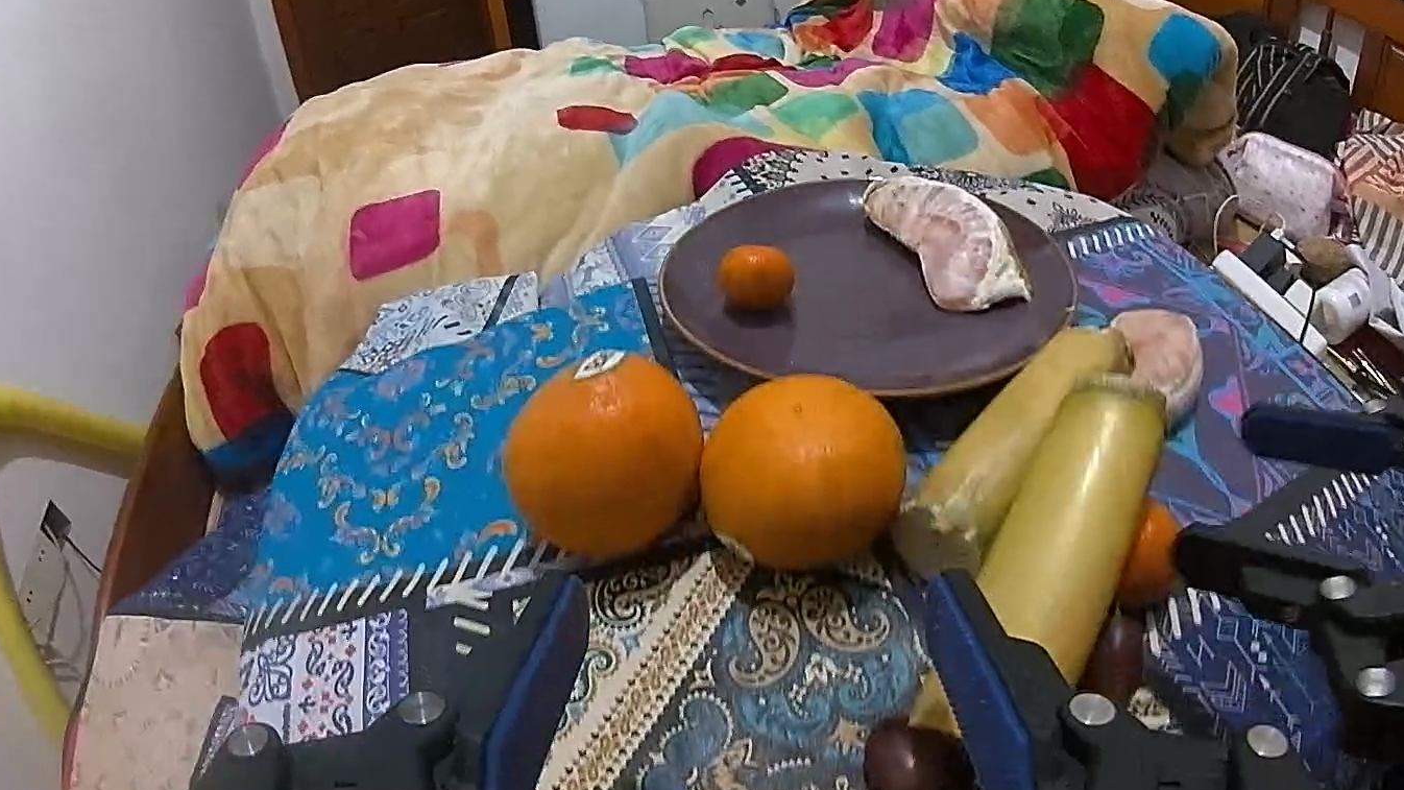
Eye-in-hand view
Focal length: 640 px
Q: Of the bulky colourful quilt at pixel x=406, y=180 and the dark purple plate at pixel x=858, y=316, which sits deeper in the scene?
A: The bulky colourful quilt
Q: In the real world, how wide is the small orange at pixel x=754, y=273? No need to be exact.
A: About 3 cm
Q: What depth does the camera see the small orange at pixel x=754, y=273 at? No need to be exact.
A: About 27 cm
